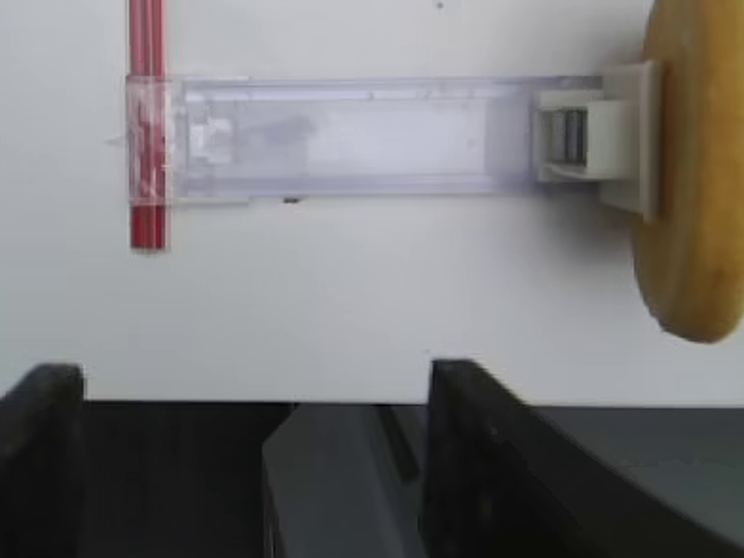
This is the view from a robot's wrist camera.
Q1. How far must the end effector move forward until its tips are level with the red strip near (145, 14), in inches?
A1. Around 6.9 inches

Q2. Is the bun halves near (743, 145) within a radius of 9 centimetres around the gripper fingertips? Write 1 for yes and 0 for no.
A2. 0

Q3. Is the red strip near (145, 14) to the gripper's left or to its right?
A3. Left

